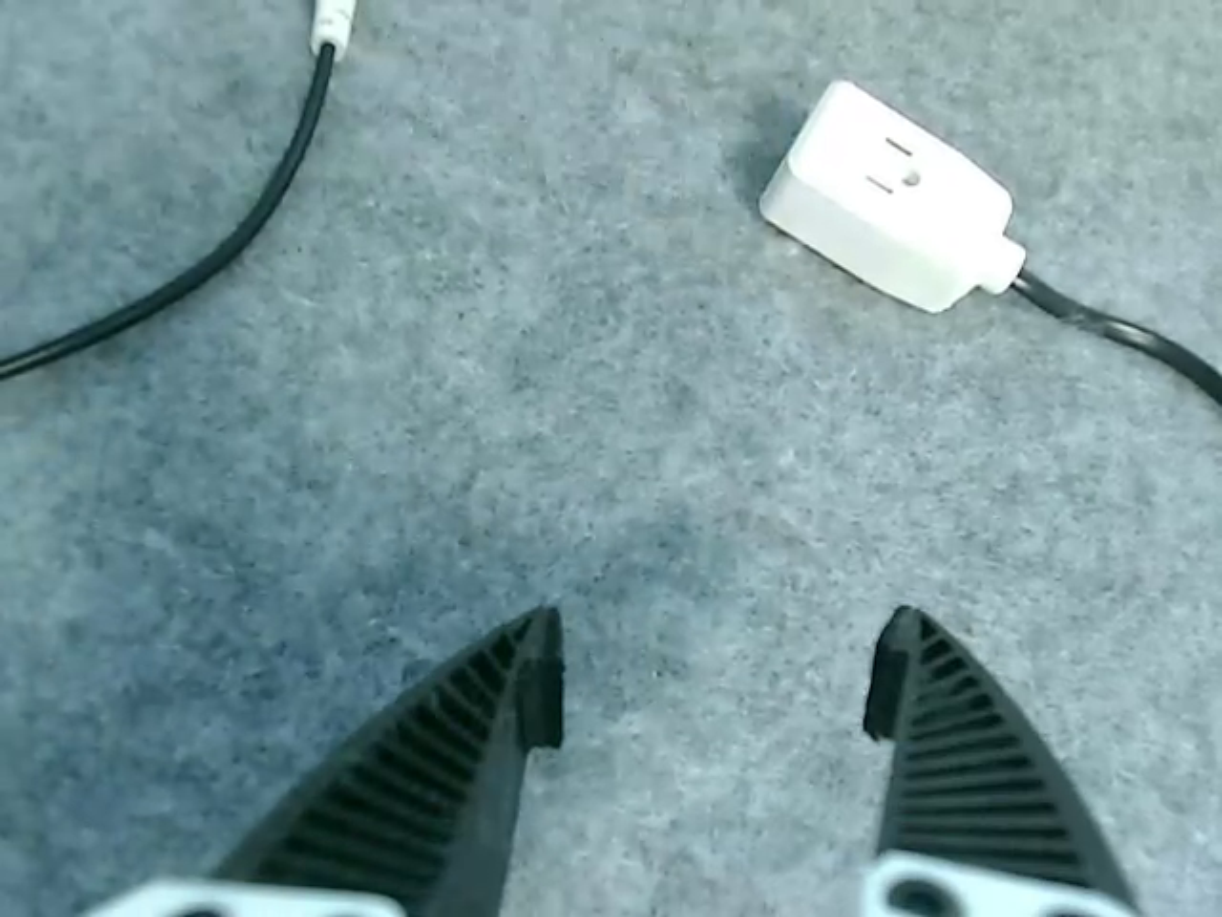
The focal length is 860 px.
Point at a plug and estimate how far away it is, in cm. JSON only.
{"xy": [871, 191], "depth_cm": 18.2}
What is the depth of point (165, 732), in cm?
14.0
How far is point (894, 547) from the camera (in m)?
0.174
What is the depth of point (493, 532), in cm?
16.1
